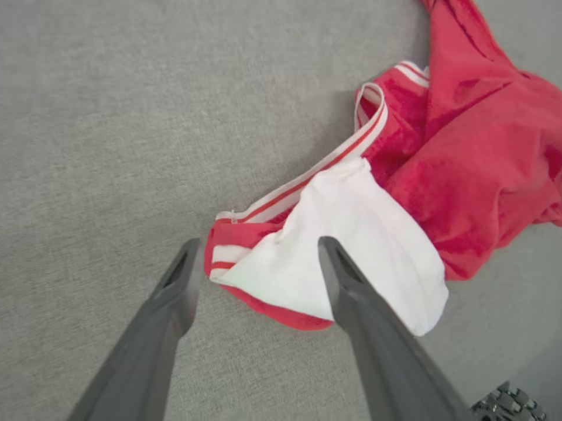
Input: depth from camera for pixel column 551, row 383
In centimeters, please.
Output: 28.7
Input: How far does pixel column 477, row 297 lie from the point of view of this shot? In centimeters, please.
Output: 25.4
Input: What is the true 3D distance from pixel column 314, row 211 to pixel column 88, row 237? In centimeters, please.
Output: 13.1
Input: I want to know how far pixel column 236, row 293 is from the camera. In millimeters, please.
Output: 164
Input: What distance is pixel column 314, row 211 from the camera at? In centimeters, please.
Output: 15.9
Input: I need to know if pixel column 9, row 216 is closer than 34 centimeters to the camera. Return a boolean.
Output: True
